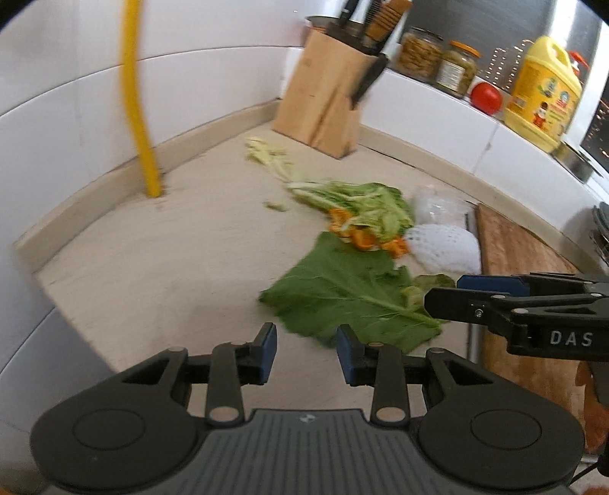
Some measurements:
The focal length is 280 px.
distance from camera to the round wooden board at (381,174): Not visible
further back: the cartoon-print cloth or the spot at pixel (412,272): Cartoon-print cloth not visible
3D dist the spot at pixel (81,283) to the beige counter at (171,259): 9.9 cm
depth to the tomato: 38.9 cm
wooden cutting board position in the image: (525,248)
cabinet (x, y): Not in this picture
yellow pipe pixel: (137,107)
